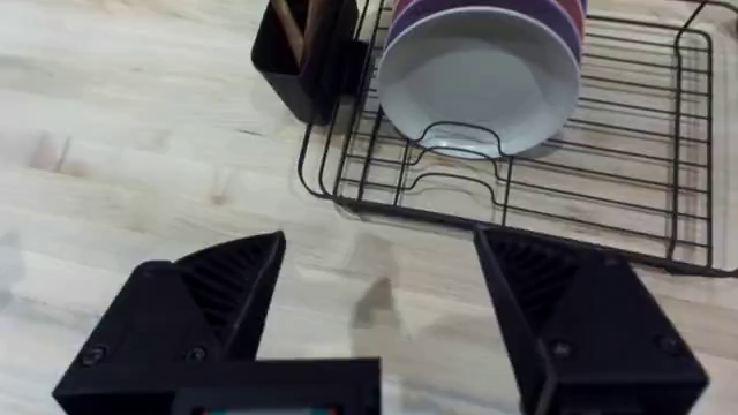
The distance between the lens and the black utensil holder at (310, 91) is 0.37 metres.
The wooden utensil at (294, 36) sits 0.39 metres from the camera.
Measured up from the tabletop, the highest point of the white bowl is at 0.16 metres.
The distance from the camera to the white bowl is 0.39 metres.
